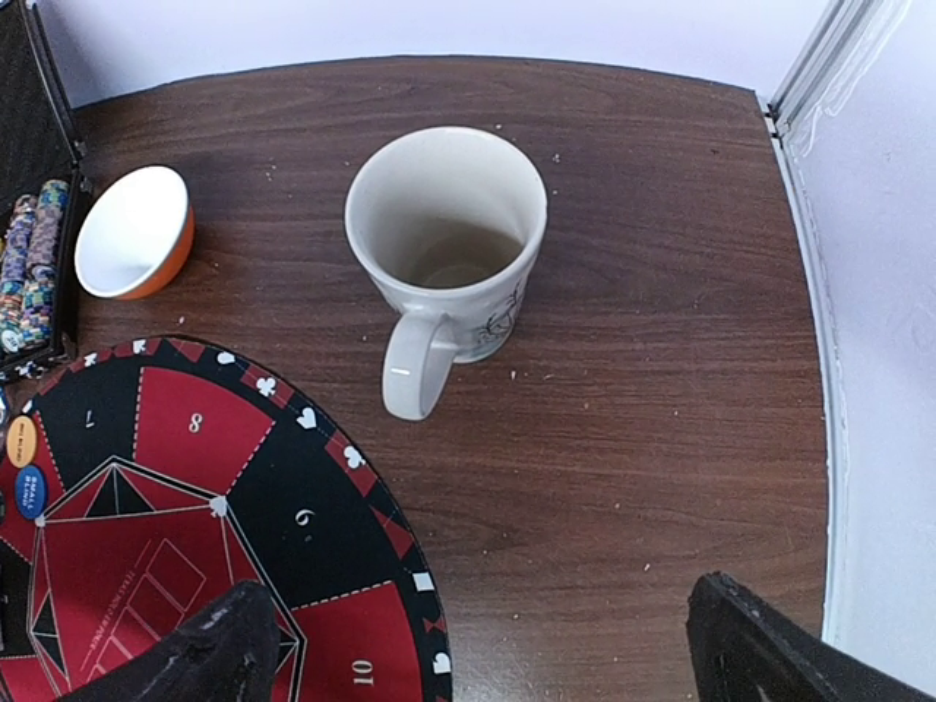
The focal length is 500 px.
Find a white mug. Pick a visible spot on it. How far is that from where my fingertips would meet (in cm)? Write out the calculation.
Where the fingertips would meet: pixel (483, 613), depth ≈ 9.2 cm
White mug: pixel (446, 204), depth ≈ 27.8 cm
Forward = object depth - fingertip depth = 27.8 - 9.2 = 18.6 cm
Right of the fingertips ≈ -1.8 cm
Down from the fingertips ≈ -13.7 cm
Total distance = √(forward² + right² + down²) = √(18.6² + (-1.8)² + (-13.7)²) = 23.2 cm
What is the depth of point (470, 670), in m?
0.276
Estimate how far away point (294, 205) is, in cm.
38.0
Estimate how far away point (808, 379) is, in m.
0.328
